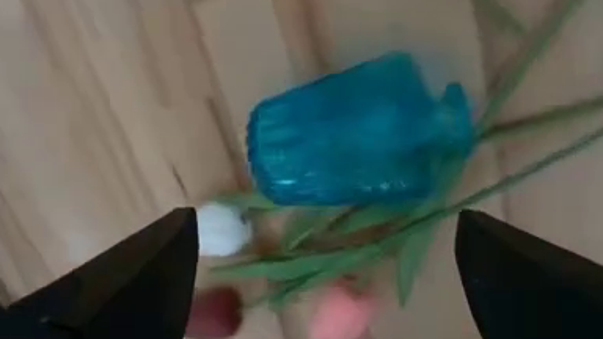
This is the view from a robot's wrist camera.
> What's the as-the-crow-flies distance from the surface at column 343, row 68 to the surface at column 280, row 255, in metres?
0.129 meters
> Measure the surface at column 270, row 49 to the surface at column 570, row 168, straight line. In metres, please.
0.168 meters
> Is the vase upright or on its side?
The vase is lying on its side.
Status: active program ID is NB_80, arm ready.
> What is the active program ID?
The active program ID is NB_80.
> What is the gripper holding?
The gripper doesn't appear to be holding anything.
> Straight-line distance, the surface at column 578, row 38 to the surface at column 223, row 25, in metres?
0.171 meters
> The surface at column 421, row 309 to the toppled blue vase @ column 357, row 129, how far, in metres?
0.158 meters
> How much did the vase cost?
Can't tell from the photo.
